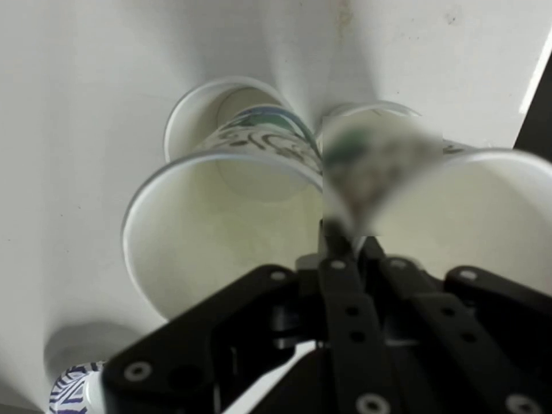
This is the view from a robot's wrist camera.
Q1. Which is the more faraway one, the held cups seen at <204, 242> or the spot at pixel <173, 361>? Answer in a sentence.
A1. The held cups seen at <204, 242> lies farther out.

